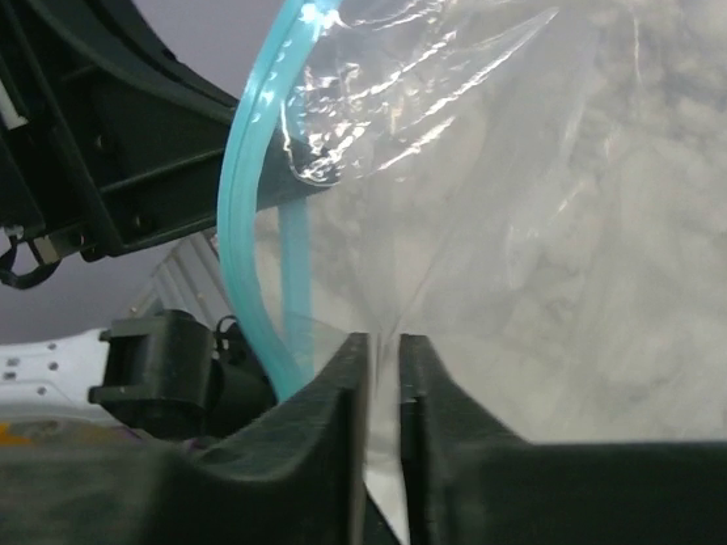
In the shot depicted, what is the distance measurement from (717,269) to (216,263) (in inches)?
20.27

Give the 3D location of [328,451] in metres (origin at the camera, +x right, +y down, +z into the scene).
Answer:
(-0.005, 0.025, 0.079)

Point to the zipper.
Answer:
[240, 206]

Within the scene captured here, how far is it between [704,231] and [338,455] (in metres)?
0.348

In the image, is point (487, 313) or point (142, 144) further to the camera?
point (487, 313)

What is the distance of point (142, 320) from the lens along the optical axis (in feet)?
1.434

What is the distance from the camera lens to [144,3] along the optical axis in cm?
56.9

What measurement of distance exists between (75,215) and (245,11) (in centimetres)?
48.0

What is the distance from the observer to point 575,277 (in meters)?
0.392

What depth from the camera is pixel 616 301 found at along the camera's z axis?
0.367 meters

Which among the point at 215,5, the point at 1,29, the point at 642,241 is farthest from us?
the point at 215,5

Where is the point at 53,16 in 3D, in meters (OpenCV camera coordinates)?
(-0.097, -0.080, 0.186)

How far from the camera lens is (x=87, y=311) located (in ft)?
2.361

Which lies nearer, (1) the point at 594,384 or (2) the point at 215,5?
(1) the point at 594,384

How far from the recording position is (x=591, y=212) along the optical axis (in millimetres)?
403

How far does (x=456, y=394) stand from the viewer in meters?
0.098

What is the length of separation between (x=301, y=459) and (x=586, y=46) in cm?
49.3

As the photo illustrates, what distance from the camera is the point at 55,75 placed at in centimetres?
19.7
